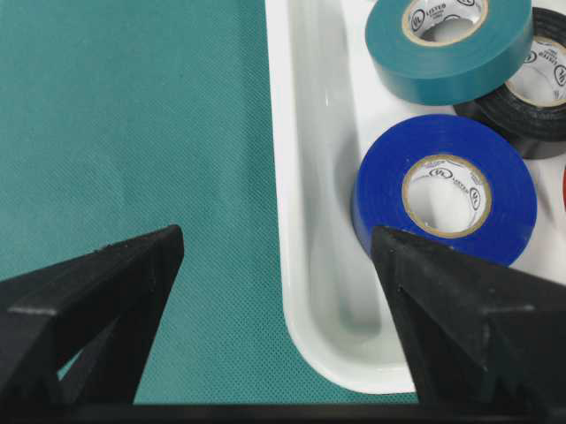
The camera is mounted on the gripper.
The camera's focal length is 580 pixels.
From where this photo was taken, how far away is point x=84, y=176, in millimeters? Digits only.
261
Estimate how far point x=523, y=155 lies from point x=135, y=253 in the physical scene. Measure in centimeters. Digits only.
19.6
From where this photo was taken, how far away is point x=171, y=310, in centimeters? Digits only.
24.1
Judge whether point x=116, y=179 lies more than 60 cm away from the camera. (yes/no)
no
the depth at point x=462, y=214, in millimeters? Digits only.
253
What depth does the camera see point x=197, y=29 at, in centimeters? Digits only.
28.7
